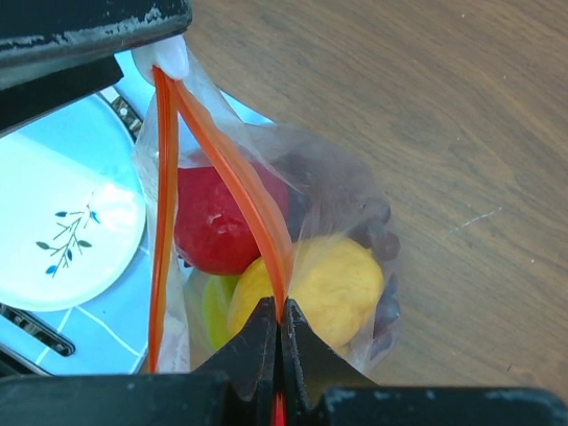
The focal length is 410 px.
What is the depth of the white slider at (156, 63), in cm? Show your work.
True size ≈ 1.4 cm
Endpoints: (138, 70), (187, 54)
Size in the image = √((187 − 138)² + (70 − 54)²) = 52 px
Depth = focal length × true size ÷ size in the image = 410 × 1.4 ÷ 52 = 11.0 cm
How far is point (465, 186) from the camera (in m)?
0.336
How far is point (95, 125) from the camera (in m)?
0.348
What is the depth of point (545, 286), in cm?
34.1
